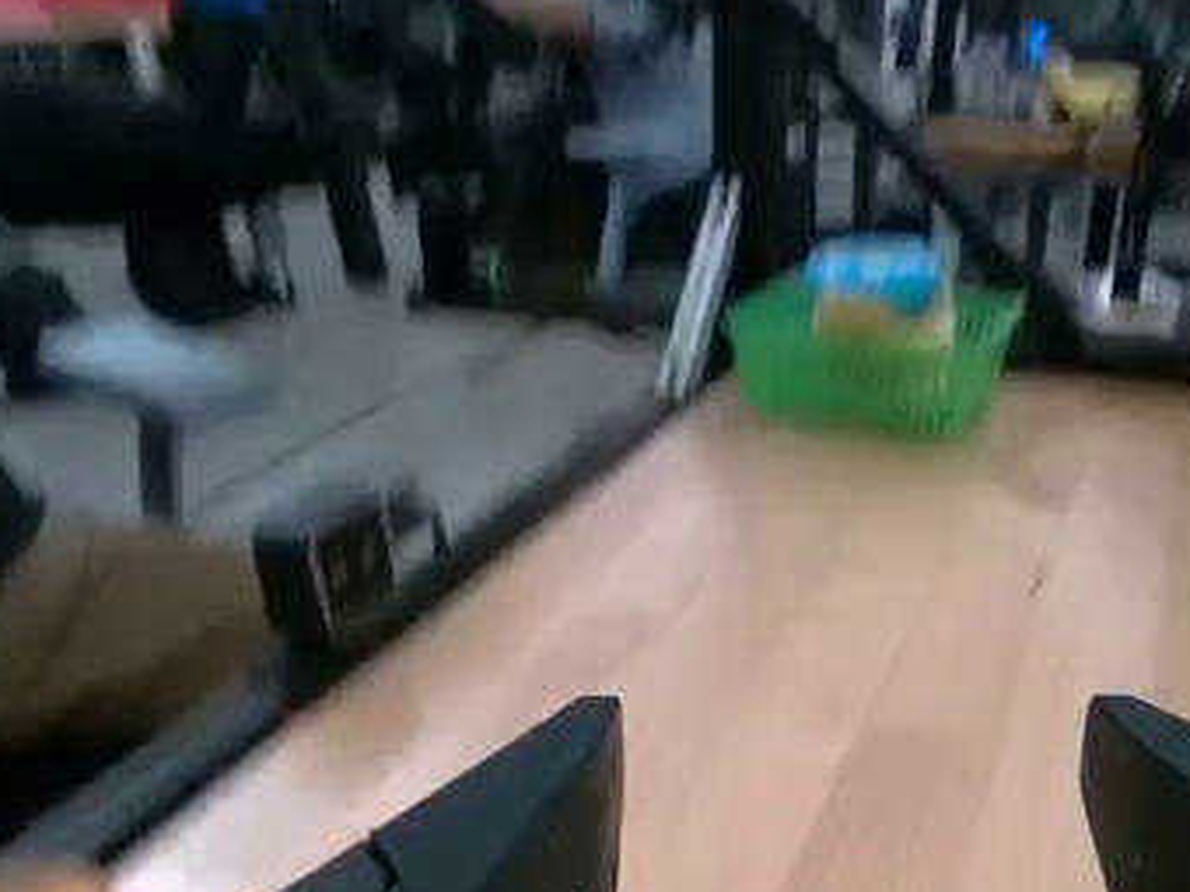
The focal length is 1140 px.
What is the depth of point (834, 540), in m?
0.513
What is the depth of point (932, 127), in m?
1.860
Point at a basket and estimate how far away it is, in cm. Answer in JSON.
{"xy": [848, 383], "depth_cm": 62.2}
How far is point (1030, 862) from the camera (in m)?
0.326
